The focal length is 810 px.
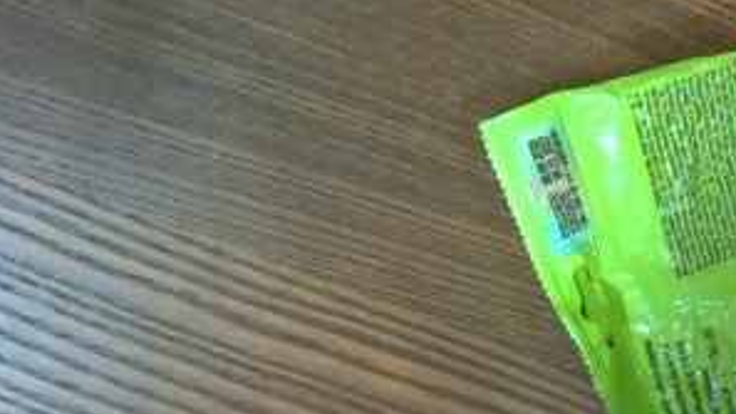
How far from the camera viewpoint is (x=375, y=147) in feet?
0.793

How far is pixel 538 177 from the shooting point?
232 mm

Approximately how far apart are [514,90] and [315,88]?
0.188 ft

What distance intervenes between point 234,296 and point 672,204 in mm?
135

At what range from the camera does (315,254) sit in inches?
9.87

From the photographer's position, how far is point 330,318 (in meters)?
0.255

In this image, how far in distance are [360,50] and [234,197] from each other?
0.185 feet

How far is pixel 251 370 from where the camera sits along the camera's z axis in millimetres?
260

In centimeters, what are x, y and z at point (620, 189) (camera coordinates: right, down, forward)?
(7.4, -0.5, 23.0)

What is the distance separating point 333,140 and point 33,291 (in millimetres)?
97

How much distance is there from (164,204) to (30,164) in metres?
0.036

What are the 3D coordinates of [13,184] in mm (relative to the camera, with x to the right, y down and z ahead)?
(-96, -6, 248)

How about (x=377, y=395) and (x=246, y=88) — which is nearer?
(x=246, y=88)

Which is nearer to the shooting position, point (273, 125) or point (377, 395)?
point (273, 125)

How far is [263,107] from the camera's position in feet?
0.788

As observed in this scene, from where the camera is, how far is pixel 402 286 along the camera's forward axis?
252 mm

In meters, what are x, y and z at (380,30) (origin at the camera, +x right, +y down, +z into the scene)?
(0.004, -0.050, 0.234)

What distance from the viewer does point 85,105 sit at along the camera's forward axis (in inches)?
9.50

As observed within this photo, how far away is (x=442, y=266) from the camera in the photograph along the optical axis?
0.250 meters
